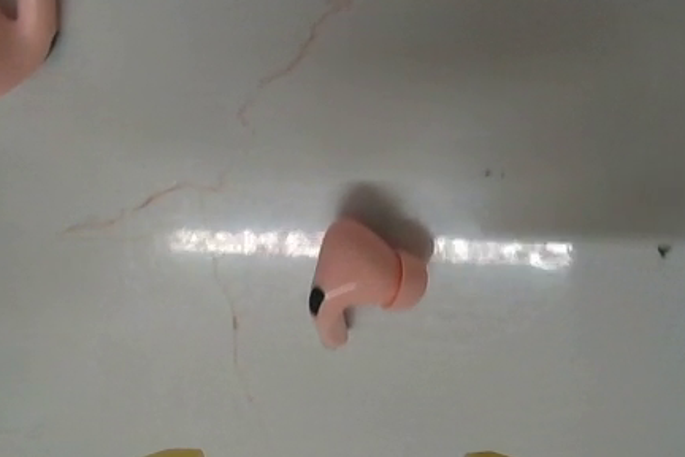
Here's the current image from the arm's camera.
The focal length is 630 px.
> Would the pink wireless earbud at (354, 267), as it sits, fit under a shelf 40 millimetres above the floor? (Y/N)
Y
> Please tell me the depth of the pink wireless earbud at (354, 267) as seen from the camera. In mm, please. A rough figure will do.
113 millimetres or so.
